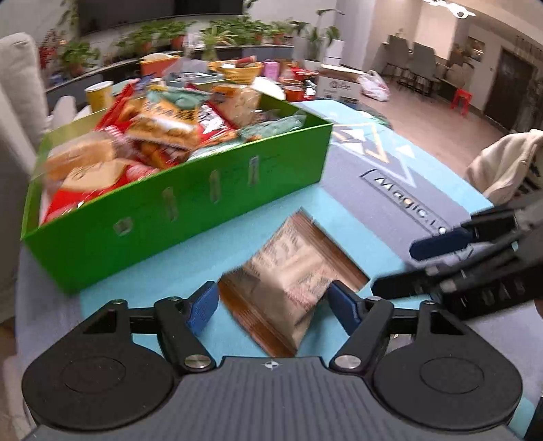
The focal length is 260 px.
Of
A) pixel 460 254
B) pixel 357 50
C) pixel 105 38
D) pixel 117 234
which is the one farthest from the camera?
pixel 357 50

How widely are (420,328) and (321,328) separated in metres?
0.098

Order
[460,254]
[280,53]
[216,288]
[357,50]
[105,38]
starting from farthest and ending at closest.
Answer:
[357,50] → [280,53] → [105,38] → [460,254] → [216,288]

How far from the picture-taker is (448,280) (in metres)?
0.099

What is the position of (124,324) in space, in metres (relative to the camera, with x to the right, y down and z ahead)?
(-0.050, 0.035, 0.072)

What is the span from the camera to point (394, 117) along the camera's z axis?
2.234 metres

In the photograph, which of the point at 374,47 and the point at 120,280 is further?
the point at 374,47

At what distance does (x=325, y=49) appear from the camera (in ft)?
8.415

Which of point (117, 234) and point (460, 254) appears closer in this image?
point (117, 234)

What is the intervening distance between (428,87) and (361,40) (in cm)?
140.9

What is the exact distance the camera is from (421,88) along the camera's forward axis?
356.8cm

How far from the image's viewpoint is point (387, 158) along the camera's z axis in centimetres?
34.3

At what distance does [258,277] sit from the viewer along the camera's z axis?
0.156m

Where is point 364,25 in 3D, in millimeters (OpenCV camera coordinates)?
(1468, -3113, 3005)

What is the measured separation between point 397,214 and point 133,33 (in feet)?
7.865

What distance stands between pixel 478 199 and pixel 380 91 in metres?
2.783

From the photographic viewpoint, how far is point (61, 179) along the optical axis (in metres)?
0.166

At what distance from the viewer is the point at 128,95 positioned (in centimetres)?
20.8

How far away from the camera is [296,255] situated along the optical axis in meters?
0.165

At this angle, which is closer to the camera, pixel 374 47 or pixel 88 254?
pixel 88 254

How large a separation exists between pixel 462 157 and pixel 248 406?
102.99 inches

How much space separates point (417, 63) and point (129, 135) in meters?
4.195

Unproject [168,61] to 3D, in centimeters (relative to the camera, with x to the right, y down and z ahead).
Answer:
(-44.8, -70.3, 90.3)
